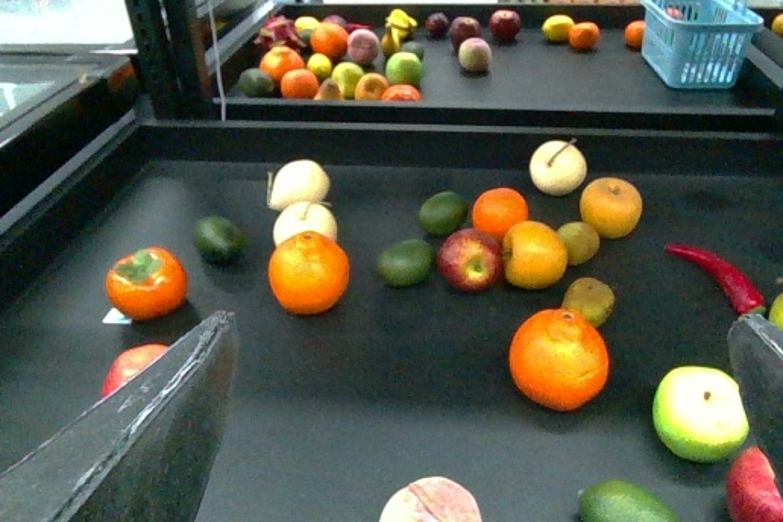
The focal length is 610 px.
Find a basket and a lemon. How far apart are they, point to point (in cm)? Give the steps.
Basket: pixel (697, 49), depth ≈ 130.9 cm
Lemon: pixel (556, 29), depth ≈ 161.9 cm
Offset in the image plane ≈ 27.5 cm
Depth offset = 161.9 - 130.9 = 31.0 cm
Total distance = sqrt(offset in the image plane^2 + depth offset^2) = sqrt(27.5^2 + 31.0^2) = 41.4 cm
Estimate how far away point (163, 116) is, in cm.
104.5
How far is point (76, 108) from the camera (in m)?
1.000
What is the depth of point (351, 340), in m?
0.689
